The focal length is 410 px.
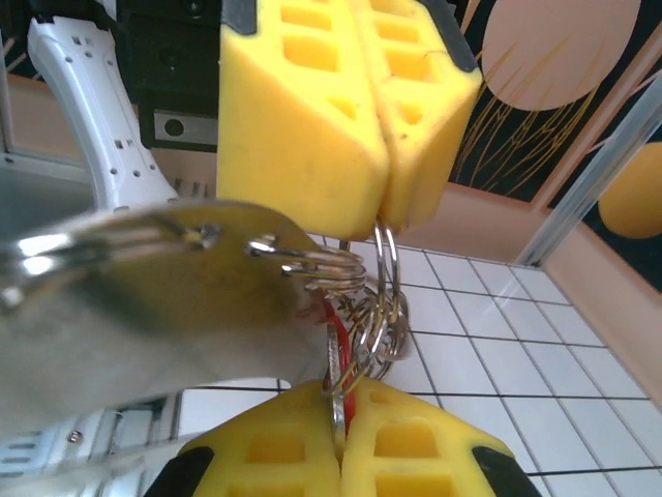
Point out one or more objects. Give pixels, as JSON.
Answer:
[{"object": "keyring", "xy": [385, 311]}, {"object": "red-headed key", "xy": [331, 321]}]

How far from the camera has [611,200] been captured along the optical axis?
788 mm

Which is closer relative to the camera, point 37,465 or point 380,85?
point 380,85

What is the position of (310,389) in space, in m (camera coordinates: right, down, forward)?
(-0.004, 0.028, 0.084)

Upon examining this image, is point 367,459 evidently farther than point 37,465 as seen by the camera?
No

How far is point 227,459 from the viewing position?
0.06 meters

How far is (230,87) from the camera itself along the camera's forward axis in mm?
66

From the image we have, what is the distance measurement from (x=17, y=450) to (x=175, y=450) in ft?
0.39

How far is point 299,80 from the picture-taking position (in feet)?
0.21

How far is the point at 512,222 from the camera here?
0.86 metres

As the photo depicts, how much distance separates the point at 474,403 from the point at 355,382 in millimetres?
502

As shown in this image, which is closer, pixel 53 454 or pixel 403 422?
pixel 403 422

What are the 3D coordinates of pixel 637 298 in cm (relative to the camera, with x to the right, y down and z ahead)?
(54.5, 8.1, 71.8)

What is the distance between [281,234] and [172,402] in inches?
14.97

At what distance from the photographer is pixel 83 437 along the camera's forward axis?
340 millimetres

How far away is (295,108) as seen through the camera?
2.40 inches

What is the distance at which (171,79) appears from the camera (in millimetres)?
122

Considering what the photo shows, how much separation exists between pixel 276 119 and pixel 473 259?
2.607ft
